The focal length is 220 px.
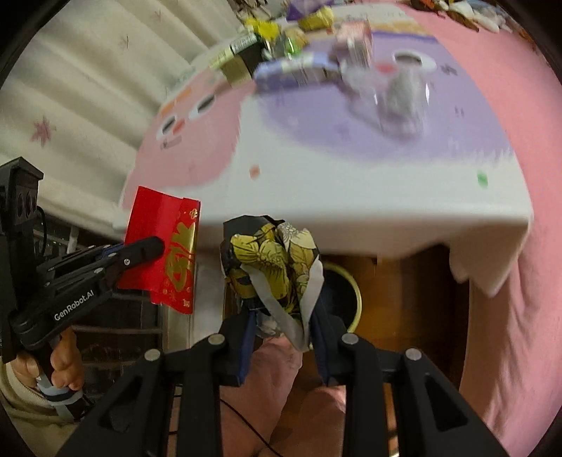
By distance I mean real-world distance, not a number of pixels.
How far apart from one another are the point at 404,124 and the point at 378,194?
0.285 ft

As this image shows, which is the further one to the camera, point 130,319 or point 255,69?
point 130,319

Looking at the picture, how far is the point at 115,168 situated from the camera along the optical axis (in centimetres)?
36.5

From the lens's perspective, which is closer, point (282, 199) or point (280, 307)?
point (280, 307)

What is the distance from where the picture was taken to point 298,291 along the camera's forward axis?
9.2cm

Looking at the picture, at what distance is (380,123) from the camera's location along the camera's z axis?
0.571 feet

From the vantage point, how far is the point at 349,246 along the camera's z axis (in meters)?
0.24

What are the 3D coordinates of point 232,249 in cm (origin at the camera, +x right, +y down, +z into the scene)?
(-2.1, 0.3, 9.2)

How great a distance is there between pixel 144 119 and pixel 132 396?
615mm

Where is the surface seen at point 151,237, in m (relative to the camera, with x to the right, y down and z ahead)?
(-0.106, -0.003, 0.152)

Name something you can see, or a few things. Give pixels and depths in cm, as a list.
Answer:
- crumpled black-and-yellow wrapper (274,267): 9.2 cm

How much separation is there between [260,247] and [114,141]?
0.50 meters

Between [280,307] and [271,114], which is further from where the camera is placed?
[271,114]

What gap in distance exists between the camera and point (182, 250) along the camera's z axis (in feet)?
0.49

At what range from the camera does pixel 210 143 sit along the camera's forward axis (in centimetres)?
27.0

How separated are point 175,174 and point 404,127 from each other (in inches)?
12.14

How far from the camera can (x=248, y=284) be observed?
0.314ft

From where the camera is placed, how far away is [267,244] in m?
0.10
